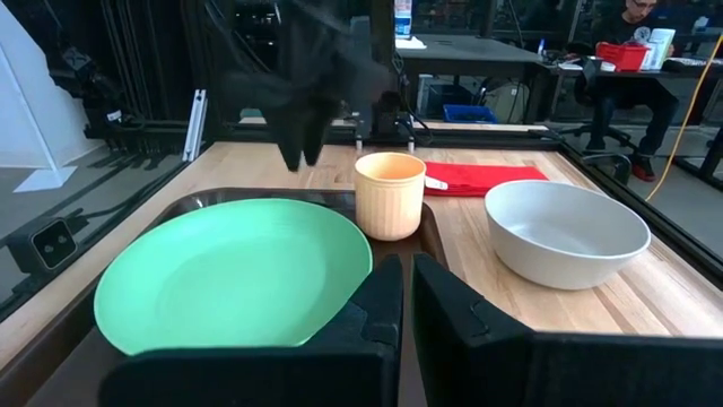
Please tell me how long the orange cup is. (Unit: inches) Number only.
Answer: 4.5
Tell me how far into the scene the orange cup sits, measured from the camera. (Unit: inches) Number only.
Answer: 16.4
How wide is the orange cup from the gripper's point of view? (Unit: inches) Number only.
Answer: 3.2
